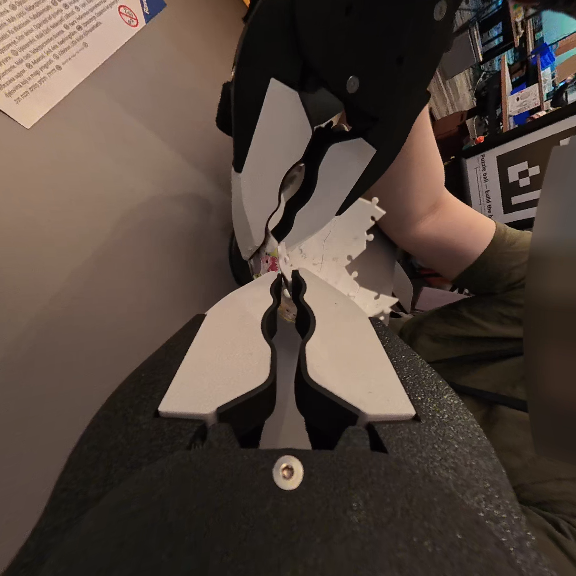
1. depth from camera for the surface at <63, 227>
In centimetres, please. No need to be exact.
roughly 15 cm
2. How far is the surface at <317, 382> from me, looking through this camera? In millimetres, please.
roughly 71 mm
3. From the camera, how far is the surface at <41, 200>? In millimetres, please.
roughly 141 mm
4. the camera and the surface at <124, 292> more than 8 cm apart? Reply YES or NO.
YES
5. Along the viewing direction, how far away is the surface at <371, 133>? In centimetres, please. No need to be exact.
roughly 13 cm
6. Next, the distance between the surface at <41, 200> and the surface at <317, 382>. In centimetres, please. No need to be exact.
roughly 17 cm
